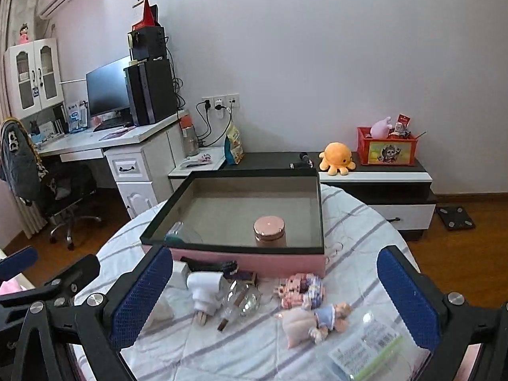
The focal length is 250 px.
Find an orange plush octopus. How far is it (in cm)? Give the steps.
Position in the image: (336, 155)
Opposite edges: (322, 159), (351, 158)
Span in pixels = √((351 - 322)² + (159 - 158)²) = 29 px
Physical span ≈ 15.4 cm
Depth = focal length × physical span / span in pixels = 250 × 15.4 / 29 = 132.8 cm
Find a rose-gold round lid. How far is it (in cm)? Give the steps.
Position in the image: (269, 227)
Opposite edges: (254, 227), (284, 227)
Span in pixels = 284 - 254 = 30 px
Physical span ≈ 4.3 cm
Depth = focal length × physical span / span in pixels = 250 × 4.3 / 30 = 35.8 cm
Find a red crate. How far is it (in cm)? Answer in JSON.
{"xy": [376, 152], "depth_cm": 126.3}
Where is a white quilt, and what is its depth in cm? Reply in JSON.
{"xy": [241, 375], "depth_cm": 20.0}
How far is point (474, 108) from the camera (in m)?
1.198
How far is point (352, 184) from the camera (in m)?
1.199
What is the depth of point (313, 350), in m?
0.221
